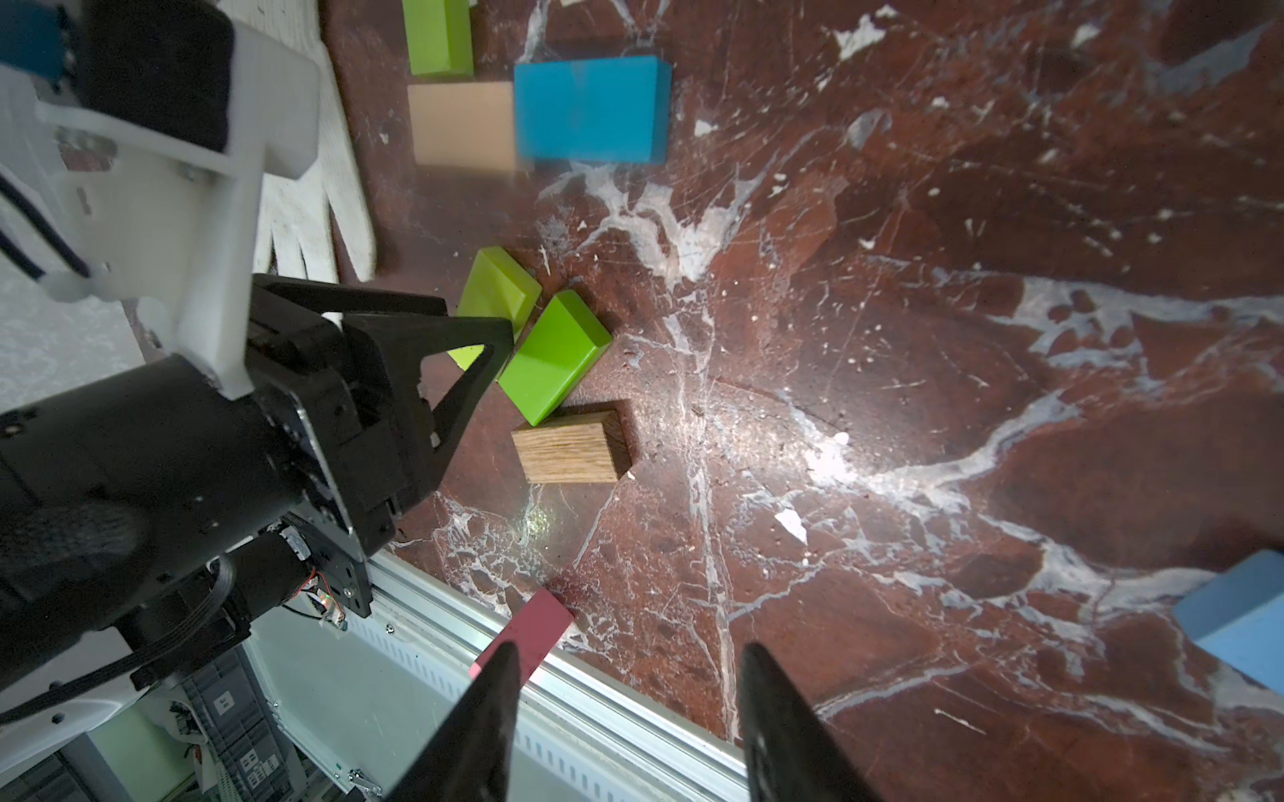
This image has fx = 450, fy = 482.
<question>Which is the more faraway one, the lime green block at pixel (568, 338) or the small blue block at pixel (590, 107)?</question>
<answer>lime green block</answer>
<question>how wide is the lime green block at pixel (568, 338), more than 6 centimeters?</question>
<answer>no</answer>
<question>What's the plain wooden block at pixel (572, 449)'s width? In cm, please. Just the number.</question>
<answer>3.3</answer>
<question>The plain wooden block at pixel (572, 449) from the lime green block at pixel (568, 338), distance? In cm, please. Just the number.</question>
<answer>5.3</answer>
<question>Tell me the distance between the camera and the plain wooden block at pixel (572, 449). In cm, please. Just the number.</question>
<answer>22.1</answer>
